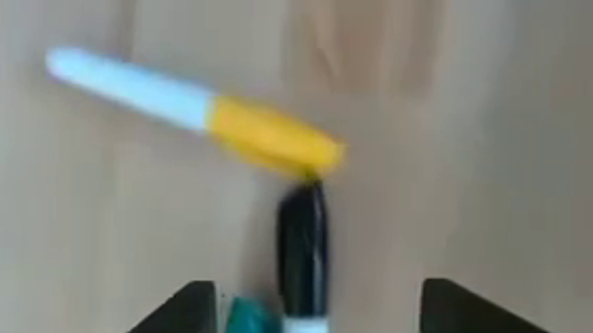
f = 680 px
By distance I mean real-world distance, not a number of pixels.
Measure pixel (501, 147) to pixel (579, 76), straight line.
2.9 centimetres

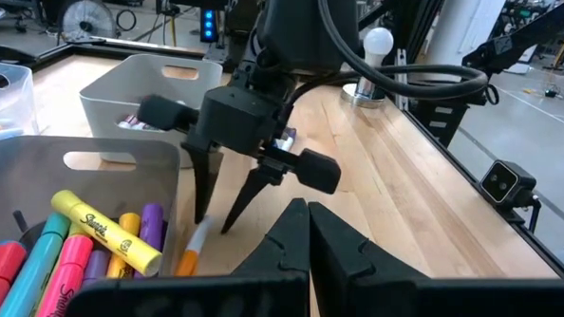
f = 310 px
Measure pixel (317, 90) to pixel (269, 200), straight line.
46.9 centimetres

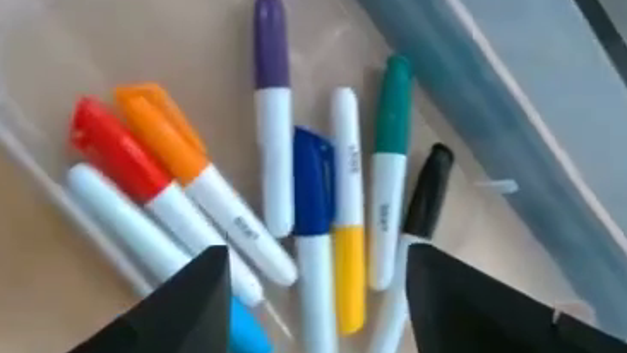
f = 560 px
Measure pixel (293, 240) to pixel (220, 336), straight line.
11.6 centimetres

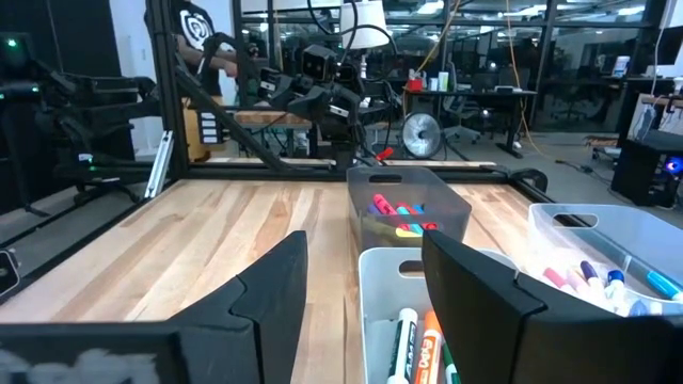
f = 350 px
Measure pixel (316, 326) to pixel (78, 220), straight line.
274.6 centimetres

